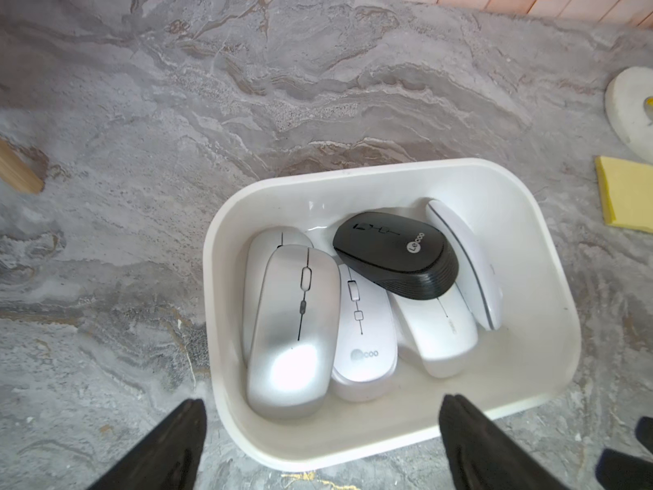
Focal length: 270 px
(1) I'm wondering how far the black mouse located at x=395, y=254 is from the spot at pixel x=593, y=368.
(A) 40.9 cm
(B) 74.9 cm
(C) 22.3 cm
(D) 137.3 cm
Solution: C
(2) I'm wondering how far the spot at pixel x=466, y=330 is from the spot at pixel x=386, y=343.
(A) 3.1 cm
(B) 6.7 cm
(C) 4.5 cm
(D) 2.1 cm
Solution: B
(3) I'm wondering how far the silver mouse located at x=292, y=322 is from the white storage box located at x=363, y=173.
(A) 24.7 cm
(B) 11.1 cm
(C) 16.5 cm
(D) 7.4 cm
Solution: B
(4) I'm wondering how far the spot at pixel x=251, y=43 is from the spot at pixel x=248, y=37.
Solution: 0.8 cm
